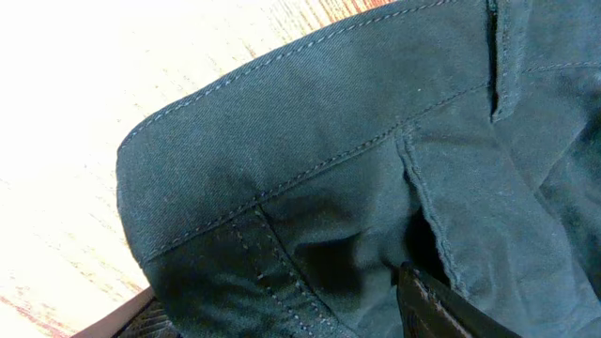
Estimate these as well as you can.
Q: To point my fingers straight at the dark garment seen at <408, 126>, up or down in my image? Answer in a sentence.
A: Shift up, then it points at the dark garment seen at <408, 126>.
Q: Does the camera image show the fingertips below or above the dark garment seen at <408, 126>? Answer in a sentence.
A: The fingertips appear below the dark garment seen at <408, 126> in the camera image.
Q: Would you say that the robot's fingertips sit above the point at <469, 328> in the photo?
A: Yes.
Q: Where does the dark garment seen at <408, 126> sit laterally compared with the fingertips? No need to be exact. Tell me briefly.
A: 4 centimeters right, approximately.
